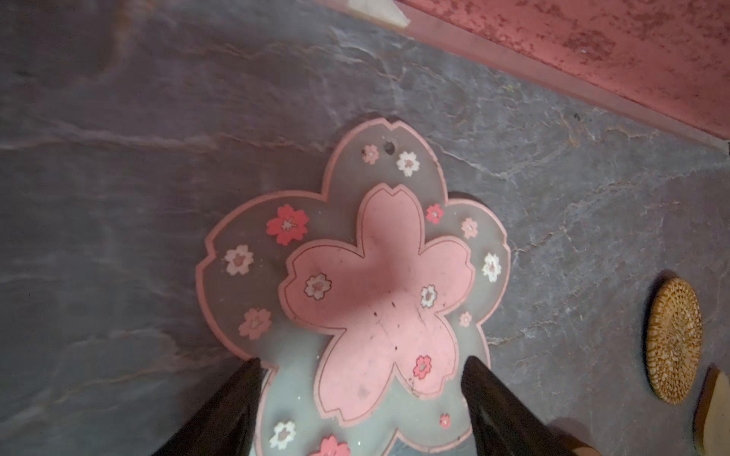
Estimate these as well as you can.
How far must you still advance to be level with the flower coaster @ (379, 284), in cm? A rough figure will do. About 3 centimeters along the axis.
